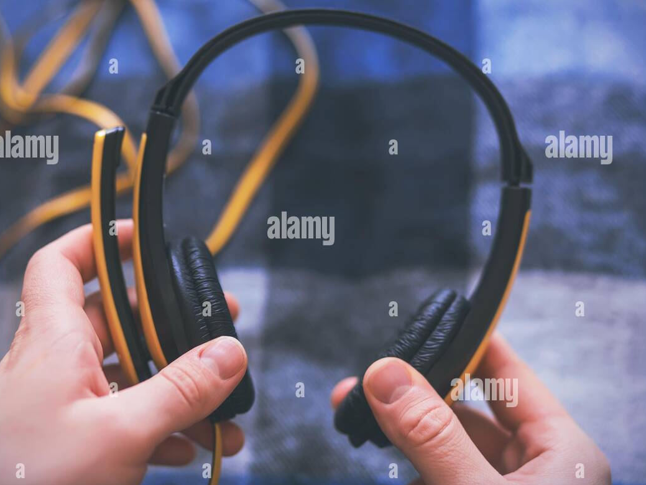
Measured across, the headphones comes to 16.4 centimeters.
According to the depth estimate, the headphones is 25.9 centimeters from the camera.
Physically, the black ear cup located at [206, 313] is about 6.8 centimeters in length.
